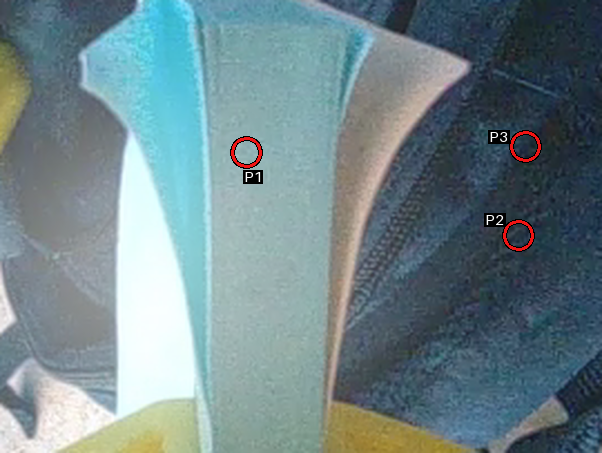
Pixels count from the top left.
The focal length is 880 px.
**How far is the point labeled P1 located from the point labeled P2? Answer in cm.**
13.3cm

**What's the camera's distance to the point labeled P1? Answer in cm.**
6.5cm

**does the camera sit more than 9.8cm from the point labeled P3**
Yep

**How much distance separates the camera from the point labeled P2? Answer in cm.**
18.8cm

